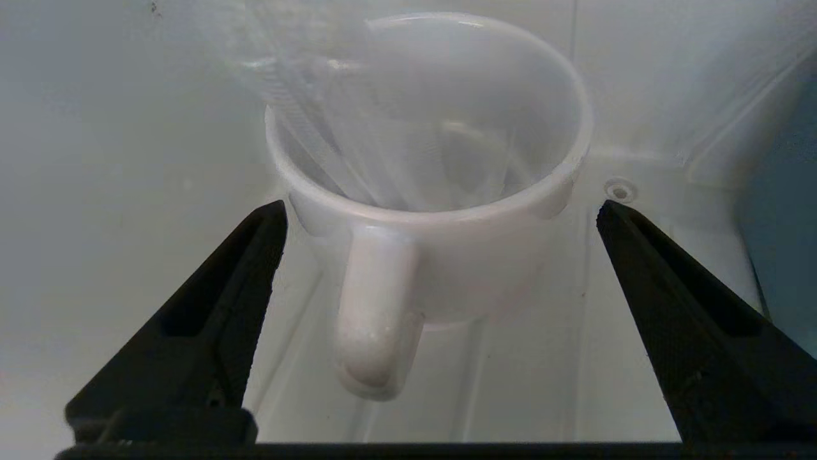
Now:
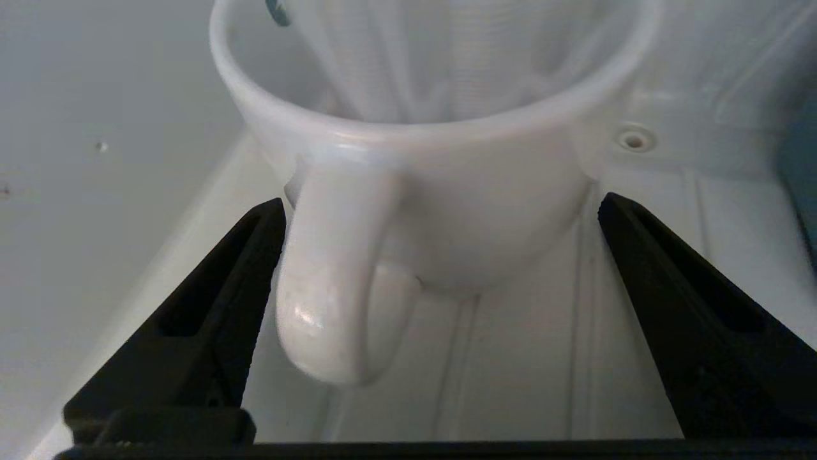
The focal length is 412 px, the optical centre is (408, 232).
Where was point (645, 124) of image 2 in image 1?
[629, 179]
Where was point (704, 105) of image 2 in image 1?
[679, 164]
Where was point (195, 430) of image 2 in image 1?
on the gripper
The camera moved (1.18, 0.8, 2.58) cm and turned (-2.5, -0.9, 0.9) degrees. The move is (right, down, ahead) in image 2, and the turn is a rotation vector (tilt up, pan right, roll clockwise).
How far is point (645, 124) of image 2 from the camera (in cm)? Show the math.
Same point in image 1: (629, 179)
Lens distortion: small
Without the rotation = (629, 179) rotated by (2.5, 0.9, -0.9) degrees = (638, 156)
Shift in y = 156 - 124 = 32 px
Pixels from centre = 156 - 232 = -76 px
Depth = (focal length × move down - pixels from centre × move ahead) / shift = (412 × 0.8 - (-76) × 2.58) / 32 = (329.6 - (-196.08)) / 32 = 525.68 / 32 = 16.4 cm
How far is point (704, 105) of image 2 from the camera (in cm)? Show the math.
Same point in image 1: (679, 164)
Lens distortion: small
Without the rotation = (679, 164) rotated by (2.5, 0.9, -0.9) degrees = (689, 140)
Shift in y = 140 - 105 = 35 px
Pixels from centre = 140 - 232 = -92 px
Depth = (focal length × move down - pixels from centre × move ahead) / shift = (412 × 0.8 - (-92) × 2.58) / 35 = (329.6 - (-237.36)) / 35 = 566.96 / 35 = 16.2 cm
